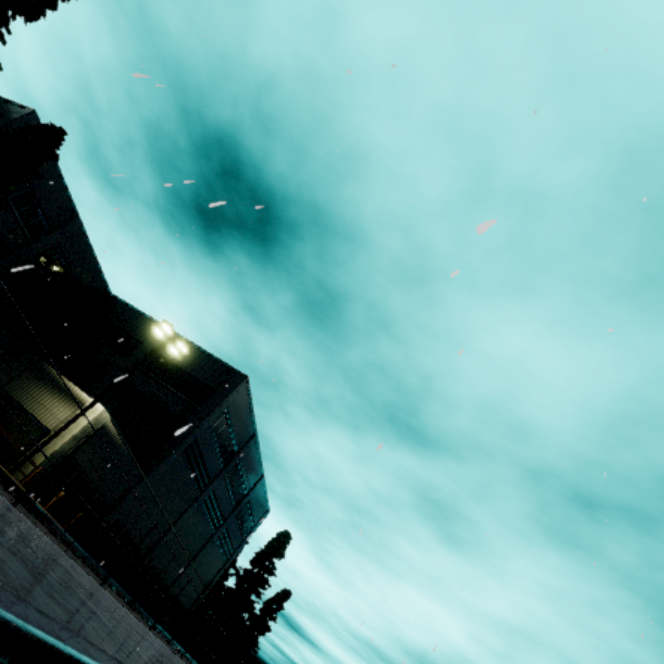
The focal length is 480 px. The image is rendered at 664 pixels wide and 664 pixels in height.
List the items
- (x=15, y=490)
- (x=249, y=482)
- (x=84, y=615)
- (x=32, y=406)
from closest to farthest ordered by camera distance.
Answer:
(x=84, y=615), (x=15, y=490), (x=32, y=406), (x=249, y=482)

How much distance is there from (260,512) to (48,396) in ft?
107

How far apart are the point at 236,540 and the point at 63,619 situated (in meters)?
50.7

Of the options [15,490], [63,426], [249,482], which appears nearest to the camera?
[15,490]

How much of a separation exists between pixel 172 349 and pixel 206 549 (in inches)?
1001

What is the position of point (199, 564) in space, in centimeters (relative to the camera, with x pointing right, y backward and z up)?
(-1252, -4307, -2144)

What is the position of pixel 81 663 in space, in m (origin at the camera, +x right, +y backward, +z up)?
(-1.26, -2.28, -1.66)

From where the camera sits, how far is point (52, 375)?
2483 cm

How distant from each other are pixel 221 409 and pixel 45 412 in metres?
12.6

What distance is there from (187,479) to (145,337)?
11763mm

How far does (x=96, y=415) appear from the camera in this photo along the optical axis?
908 inches

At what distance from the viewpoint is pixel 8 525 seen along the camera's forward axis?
4.64 m

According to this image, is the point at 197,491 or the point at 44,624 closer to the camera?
the point at 44,624

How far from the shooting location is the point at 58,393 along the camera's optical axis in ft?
78.9

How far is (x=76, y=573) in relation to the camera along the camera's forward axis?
25.1 ft

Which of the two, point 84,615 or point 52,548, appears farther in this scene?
point 52,548

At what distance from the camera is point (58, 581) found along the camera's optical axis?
4424 mm

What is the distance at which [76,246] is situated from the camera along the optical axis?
118ft

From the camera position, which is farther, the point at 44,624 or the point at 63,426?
the point at 63,426

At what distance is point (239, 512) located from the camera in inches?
1824

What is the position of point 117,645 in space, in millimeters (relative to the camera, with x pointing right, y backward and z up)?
(-1966, -4157, -2831)

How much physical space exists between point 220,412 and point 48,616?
3248 centimetres

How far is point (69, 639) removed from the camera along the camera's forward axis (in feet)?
7.64
